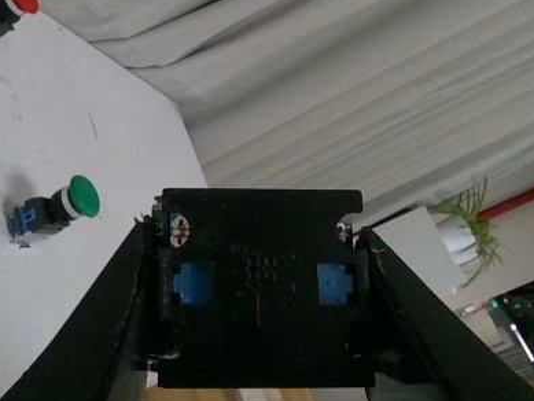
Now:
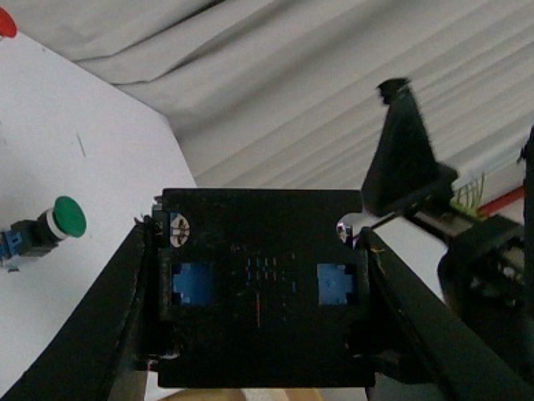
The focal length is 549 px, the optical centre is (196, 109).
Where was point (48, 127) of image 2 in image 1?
[62, 106]
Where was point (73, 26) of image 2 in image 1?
[91, 7]
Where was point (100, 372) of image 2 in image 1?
on the gripper
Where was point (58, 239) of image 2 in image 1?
[71, 218]
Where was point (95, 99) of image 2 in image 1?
[108, 81]
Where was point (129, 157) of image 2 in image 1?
[139, 141]
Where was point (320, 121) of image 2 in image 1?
[329, 117]
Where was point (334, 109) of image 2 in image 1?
[344, 105]
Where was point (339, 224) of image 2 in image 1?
on the gripper
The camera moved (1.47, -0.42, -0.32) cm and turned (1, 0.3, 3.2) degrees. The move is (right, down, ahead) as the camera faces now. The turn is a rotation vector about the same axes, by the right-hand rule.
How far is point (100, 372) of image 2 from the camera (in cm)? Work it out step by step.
In image 1: it moves with the camera, so can't triangulate
Estimated depth ≈ 6.4 cm
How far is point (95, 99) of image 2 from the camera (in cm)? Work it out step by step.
In image 1: (108, 81)
Lens distortion: small
With the camera's turn undone = (108, 81) rotated by (-1, -0.3, -3.2) degrees = (104, 96)
Parallax in x = 104 − 95 = 9 px, too small to triangulate
Estimated depth ≈ 83.2 cm
